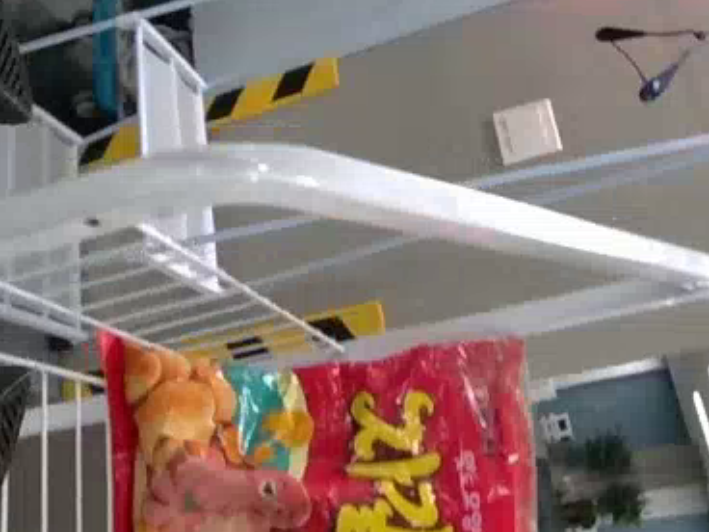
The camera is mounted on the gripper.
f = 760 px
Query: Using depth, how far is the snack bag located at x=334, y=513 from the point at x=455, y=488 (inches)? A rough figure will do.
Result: 2 in.
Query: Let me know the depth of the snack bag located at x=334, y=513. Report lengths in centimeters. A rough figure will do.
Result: 34 cm.
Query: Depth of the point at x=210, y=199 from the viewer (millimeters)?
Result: 226 mm.
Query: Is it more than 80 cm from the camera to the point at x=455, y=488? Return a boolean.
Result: False
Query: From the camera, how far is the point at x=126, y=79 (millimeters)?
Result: 1989 mm.
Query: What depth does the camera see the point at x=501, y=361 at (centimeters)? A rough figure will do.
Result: 40 cm.
